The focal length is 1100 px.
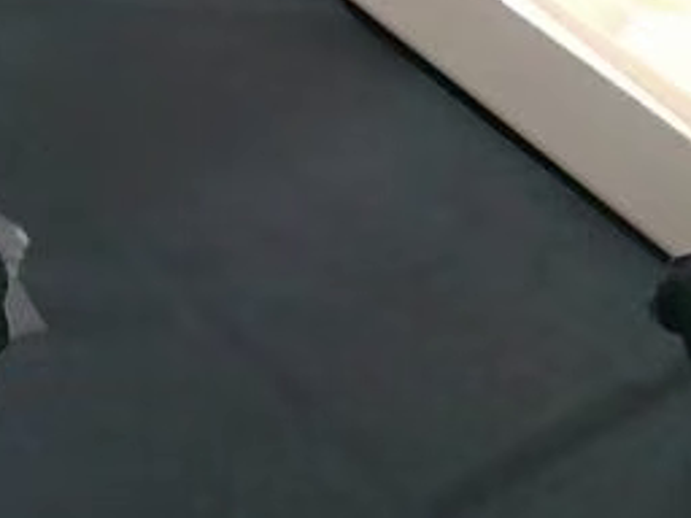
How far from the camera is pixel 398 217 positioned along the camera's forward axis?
0.267 meters

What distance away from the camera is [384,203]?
271mm

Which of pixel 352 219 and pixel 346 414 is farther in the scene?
pixel 352 219

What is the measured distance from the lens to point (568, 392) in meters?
0.236

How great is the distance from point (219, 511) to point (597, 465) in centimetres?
8.5

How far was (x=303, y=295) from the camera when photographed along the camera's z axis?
0.220 m

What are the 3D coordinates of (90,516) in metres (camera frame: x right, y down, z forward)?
(-0.034, 0.034, 0.150)

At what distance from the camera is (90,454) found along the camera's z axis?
0.159 meters

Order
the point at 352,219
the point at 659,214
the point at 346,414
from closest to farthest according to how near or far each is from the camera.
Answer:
the point at 346,414 → the point at 352,219 → the point at 659,214

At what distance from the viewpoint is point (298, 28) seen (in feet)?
1.111

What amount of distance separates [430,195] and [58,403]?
0.466ft

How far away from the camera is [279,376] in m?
0.195

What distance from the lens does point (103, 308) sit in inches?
7.35

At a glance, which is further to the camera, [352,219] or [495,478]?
[352,219]

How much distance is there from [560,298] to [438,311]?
0.045 metres

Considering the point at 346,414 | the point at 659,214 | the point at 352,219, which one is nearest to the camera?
the point at 346,414

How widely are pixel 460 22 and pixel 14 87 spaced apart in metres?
0.168

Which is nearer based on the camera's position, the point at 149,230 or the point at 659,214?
the point at 149,230

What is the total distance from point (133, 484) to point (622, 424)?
0.114 metres

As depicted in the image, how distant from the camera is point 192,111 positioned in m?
0.264

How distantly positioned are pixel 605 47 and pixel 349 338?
0.228 meters

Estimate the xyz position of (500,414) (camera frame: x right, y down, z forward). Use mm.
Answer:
(29, 29, 217)

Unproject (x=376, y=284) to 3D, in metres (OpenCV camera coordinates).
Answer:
(0.007, 0.005, 0.236)
